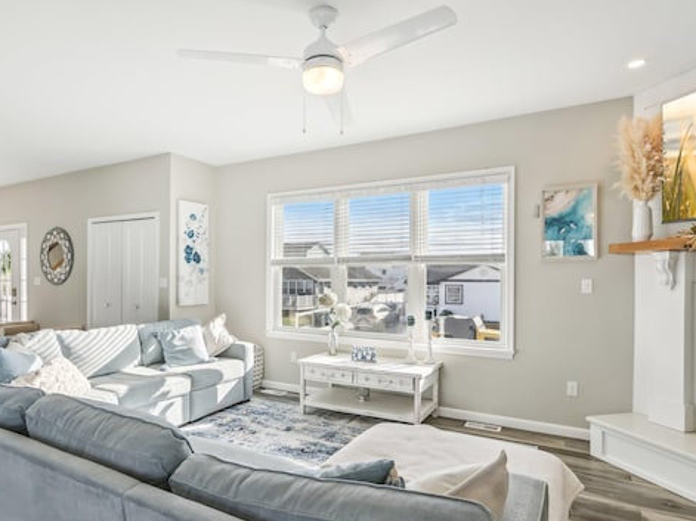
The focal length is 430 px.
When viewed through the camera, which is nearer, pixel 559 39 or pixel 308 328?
pixel 559 39

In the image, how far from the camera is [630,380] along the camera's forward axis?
336 centimetres

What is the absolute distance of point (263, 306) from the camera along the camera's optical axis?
4.89 meters

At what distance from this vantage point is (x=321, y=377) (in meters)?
3.94

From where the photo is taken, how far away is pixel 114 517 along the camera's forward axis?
1046 mm

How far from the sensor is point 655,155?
314cm

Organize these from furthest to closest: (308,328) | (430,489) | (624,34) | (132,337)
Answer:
1. (308,328)
2. (132,337)
3. (624,34)
4. (430,489)

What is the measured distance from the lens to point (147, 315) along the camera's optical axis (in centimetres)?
474

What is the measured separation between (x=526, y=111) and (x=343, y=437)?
3063 millimetres

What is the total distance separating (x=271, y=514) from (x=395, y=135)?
12.4 ft

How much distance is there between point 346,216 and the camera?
4553 millimetres

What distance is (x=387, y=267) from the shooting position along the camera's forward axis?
14.3 feet

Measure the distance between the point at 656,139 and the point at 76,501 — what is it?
3825 mm

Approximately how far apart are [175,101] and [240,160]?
1.69 m

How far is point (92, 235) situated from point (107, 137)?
63.1 inches

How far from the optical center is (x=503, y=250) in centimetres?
385

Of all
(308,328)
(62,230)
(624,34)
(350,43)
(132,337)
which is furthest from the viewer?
(62,230)

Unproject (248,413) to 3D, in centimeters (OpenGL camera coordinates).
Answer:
(-93, -143, -391)

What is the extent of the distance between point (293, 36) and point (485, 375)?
3044 mm

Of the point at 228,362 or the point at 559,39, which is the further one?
the point at 228,362

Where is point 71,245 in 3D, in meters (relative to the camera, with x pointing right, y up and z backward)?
(-3.63, 0.19, -5.48)

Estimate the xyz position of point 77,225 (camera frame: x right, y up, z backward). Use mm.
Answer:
(-3512, 454, -5440)

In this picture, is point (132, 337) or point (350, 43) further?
point (132, 337)
